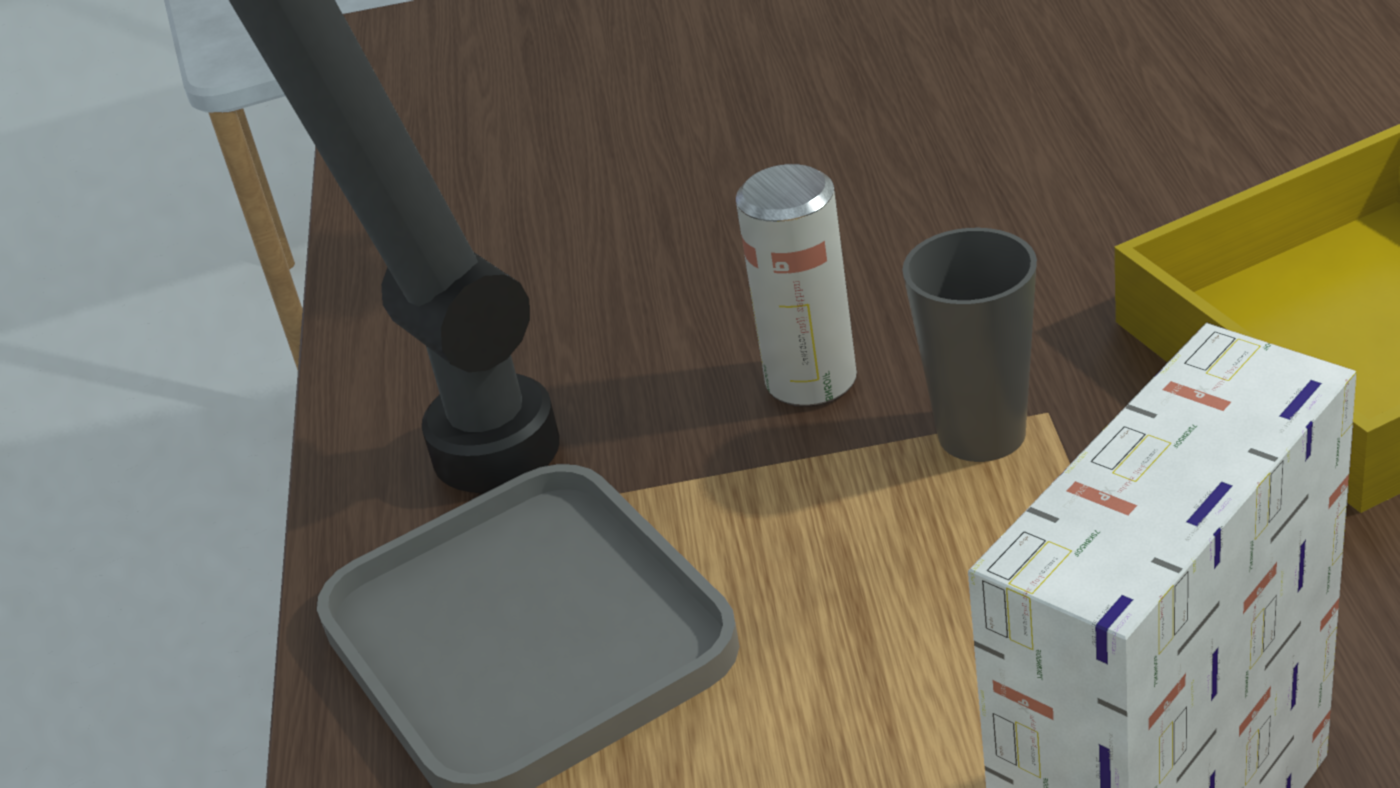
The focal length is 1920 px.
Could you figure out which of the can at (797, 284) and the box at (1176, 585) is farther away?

The can

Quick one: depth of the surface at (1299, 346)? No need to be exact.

Approximately 107 cm

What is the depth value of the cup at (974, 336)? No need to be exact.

Approximately 98 cm

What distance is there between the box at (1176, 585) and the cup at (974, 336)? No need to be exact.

Approximately 34 cm

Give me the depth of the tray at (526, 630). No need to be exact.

Approximately 98 cm

